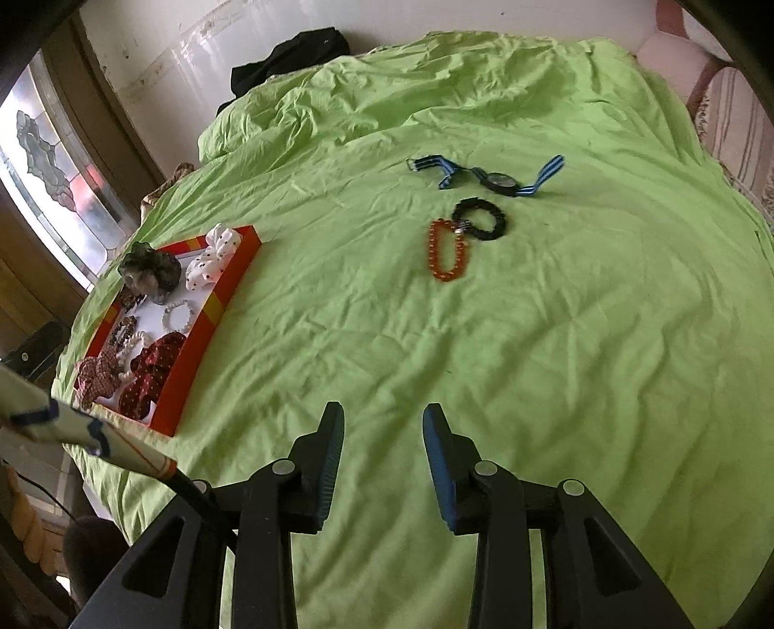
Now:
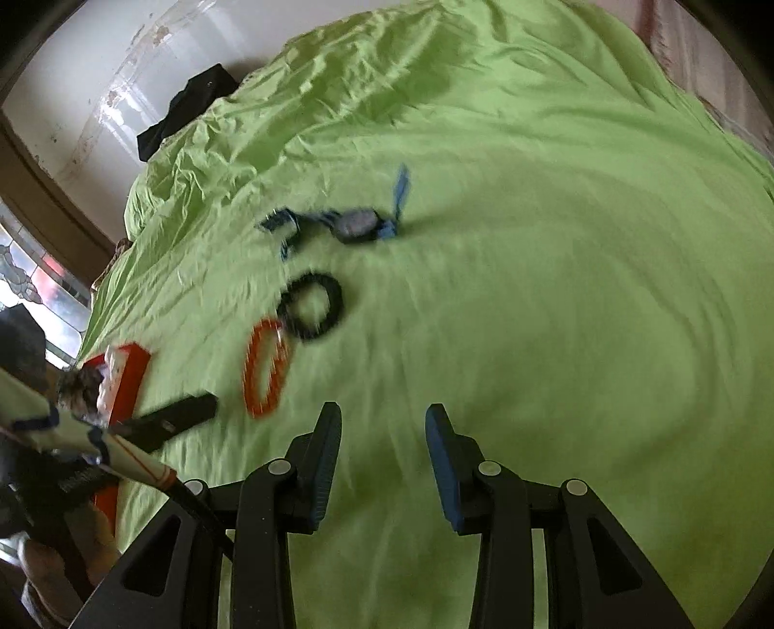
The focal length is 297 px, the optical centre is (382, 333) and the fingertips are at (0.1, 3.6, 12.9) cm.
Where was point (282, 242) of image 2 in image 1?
[441, 177]
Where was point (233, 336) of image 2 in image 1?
[408, 227]
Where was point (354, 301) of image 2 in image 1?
[513, 224]
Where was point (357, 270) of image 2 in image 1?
[508, 208]
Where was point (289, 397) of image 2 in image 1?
[474, 268]
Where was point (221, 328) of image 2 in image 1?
[386, 222]
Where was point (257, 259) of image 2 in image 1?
[410, 184]
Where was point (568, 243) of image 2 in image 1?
[637, 226]
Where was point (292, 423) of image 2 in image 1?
[481, 285]
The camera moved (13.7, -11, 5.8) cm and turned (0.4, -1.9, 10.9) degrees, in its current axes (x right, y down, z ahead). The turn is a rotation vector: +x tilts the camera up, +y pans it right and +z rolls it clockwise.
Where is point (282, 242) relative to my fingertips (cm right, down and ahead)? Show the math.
Same point in image 1: (441, 177)
Lens distortion: too large to triangulate
Depth ~ 24.6 cm
Right of the camera ~ -8.9 cm
Down from the camera ~ -8.1 cm
Offset = (right, down, depth) - fingertips = (-8.9, -8.1, 24.6) - (0.1, 3.6, 12.9) = (-9.0, -11.7, 11.7) cm
Between the fingers? no
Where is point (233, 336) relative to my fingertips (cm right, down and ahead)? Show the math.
Same point in image 1: (408, 227)
Lens distortion: too large to triangulate
Depth ~ 22.8 cm
Right of the camera ~ -12.5 cm
Down from the camera ~ 0.2 cm
Offset = (right, down, depth) - fingertips = (-12.5, 0.2, 22.8) - (0.1, 3.6, 12.9) = (-12.6, -3.4, 9.9) cm
Between the fingers? no
